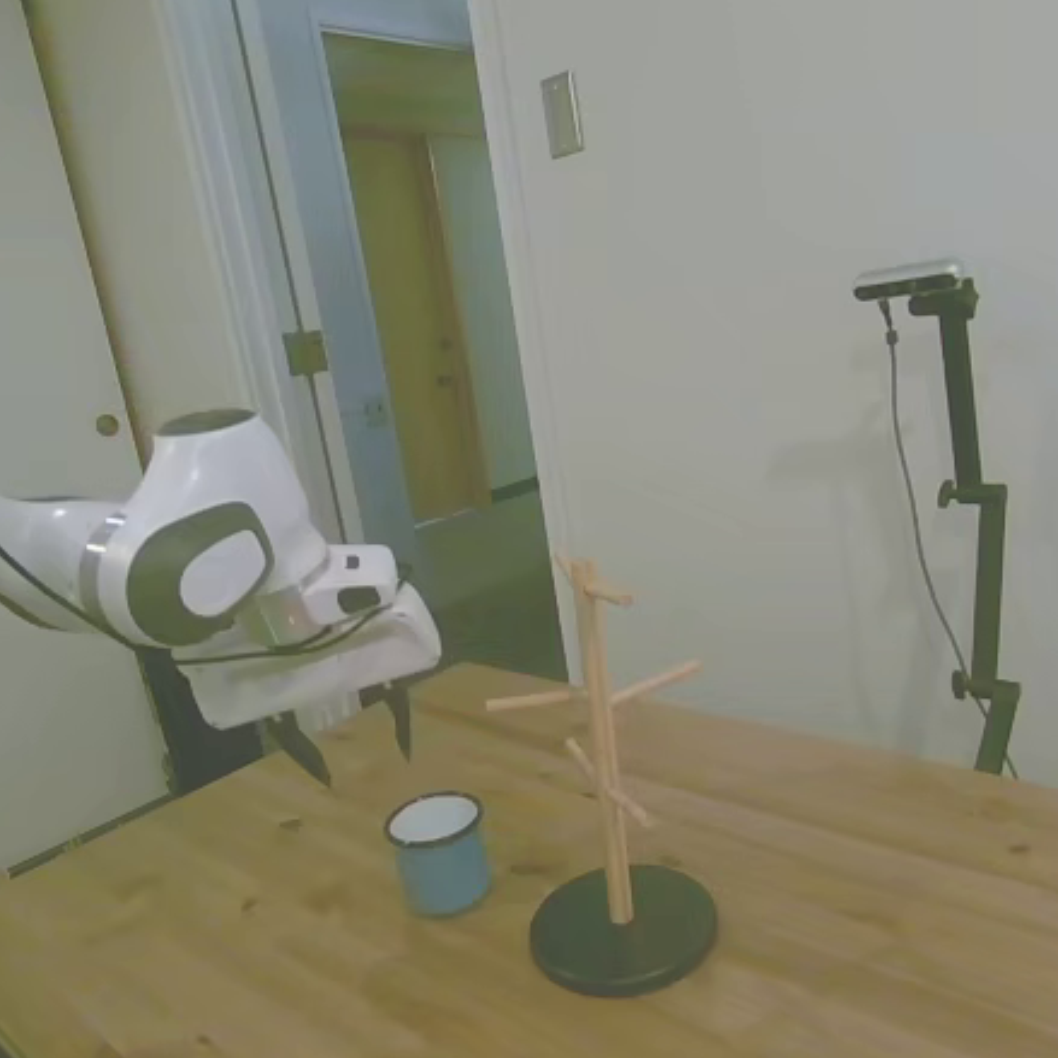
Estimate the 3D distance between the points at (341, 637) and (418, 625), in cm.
6.3
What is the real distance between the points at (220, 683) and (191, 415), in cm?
22.1
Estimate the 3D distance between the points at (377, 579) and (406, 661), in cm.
8.7
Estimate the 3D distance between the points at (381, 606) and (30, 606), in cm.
24.0
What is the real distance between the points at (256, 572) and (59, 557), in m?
0.124
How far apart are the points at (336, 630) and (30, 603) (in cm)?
21.2
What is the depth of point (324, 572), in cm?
73.2
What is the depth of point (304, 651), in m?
0.770
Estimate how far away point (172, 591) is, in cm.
60.6
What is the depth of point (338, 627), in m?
0.756
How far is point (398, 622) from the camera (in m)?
0.770
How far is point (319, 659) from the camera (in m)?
0.773
